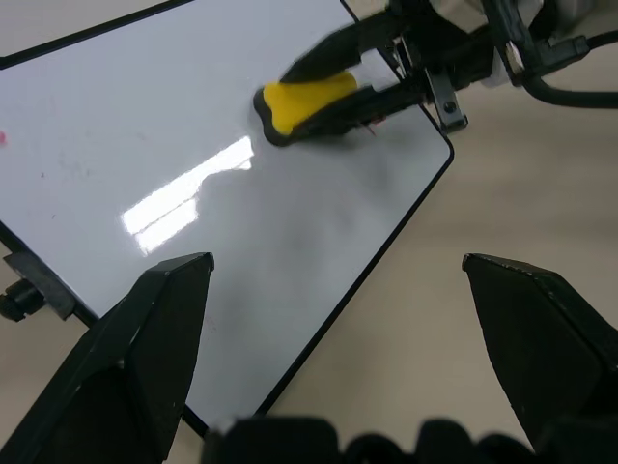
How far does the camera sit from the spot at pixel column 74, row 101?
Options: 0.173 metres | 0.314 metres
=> 0.173 metres
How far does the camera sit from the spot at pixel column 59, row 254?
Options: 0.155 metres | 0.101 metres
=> 0.155 metres
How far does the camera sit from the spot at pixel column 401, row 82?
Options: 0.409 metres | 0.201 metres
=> 0.201 metres
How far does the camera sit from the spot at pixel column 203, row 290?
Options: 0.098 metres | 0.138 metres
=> 0.098 metres
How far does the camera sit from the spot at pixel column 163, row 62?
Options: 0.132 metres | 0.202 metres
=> 0.202 metres
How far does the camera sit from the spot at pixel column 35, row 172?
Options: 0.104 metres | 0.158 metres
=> 0.158 metres
